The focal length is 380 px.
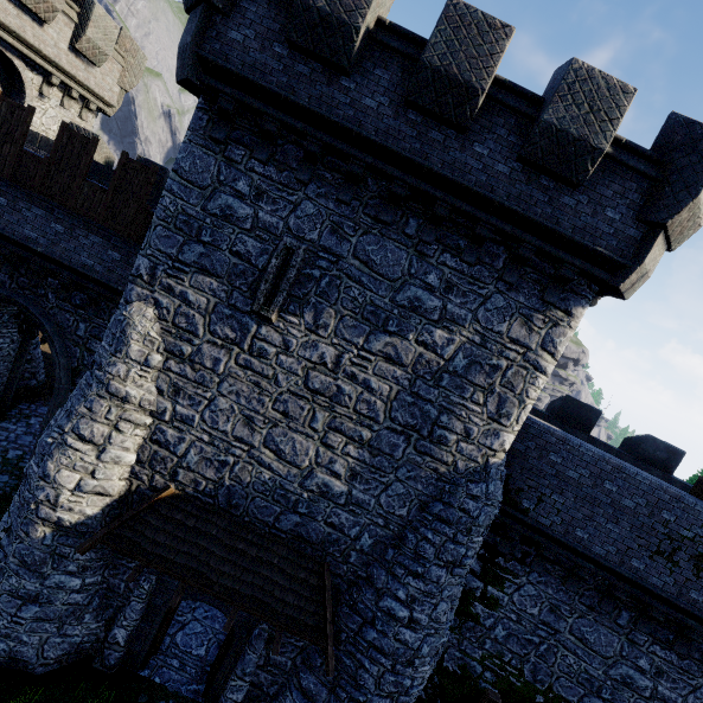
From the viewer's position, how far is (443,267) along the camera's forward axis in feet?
27.5

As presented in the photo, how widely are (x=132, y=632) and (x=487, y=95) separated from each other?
15042mm

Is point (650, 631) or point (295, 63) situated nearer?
point (295, 63)

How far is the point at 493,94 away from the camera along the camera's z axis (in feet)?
24.1

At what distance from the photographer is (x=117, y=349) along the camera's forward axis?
8851 mm

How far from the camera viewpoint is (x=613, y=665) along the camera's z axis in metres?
10.5

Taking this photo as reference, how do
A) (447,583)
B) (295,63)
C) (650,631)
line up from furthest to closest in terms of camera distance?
(650,631) → (447,583) → (295,63)

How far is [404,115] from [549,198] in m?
3.37

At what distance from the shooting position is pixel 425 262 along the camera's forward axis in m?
8.39

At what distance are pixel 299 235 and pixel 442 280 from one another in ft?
11.0

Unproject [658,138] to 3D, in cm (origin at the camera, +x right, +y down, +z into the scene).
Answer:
(625, -435, 756)

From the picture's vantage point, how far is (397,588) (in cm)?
893

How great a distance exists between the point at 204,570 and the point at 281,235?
25.7ft

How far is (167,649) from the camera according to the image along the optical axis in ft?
36.3

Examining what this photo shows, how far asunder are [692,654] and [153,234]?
57.3 ft

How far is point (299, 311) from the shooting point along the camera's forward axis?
870 cm

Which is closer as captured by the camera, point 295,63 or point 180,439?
point 295,63

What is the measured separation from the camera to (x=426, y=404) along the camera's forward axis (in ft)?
28.9

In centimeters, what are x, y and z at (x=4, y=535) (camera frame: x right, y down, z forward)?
(-838, 443, 937)

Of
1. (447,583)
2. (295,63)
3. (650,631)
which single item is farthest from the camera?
(650,631)

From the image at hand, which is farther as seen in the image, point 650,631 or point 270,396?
point 650,631

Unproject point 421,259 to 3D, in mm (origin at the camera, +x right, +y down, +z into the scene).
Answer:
(1562, -2059, 8388)

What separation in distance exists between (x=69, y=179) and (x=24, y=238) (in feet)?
7.92
